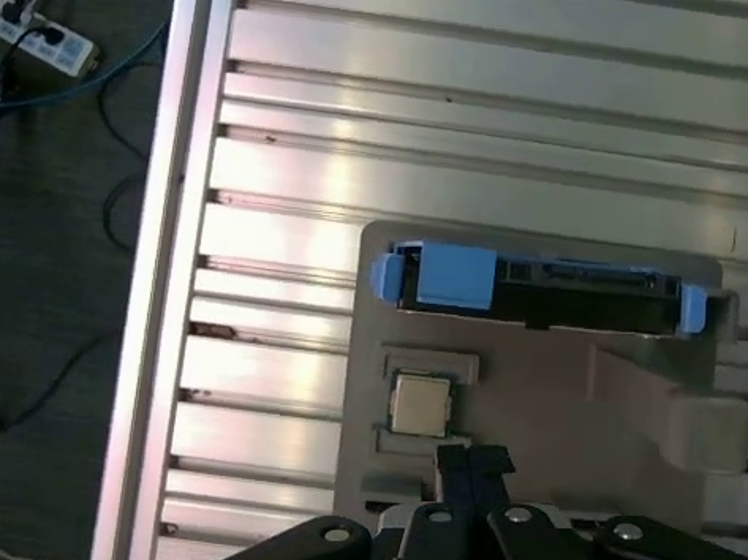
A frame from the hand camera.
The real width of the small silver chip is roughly 3.4 centimetres.
